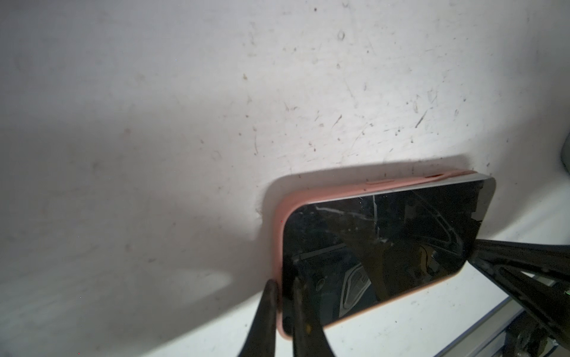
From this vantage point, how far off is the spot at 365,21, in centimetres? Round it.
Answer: ~9 cm.
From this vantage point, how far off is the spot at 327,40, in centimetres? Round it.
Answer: ~8 cm.
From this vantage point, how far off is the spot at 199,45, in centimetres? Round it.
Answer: ~7 cm.
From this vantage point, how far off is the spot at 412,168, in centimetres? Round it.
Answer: ~12 cm.
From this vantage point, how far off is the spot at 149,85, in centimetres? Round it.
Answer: ~7 cm.
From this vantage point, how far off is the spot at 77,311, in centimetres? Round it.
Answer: ~7 cm.
